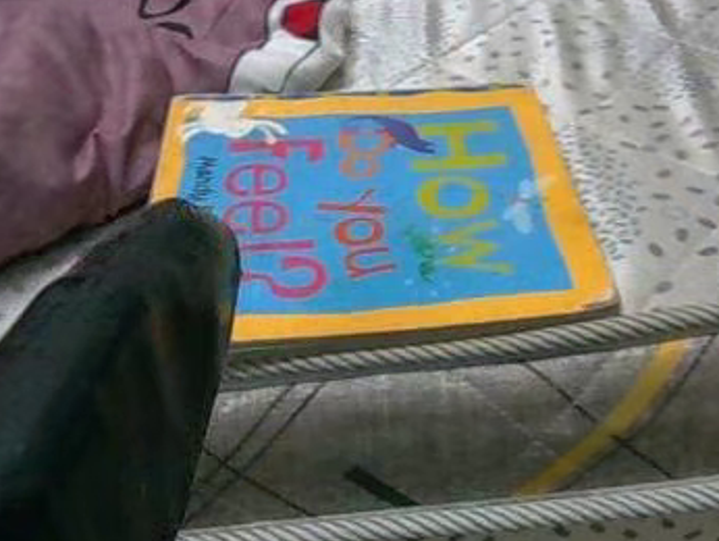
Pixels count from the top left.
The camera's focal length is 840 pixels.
- further back: point x=387, y=361 or the book near x=377, y=215: the book near x=377, y=215
- further back: point x=42, y=369 or point x=435, y=494: point x=435, y=494
- further back: point x=356, y=410 or point x=9, y=344: point x=356, y=410
- point x=524, y=531 observed depth: 14in
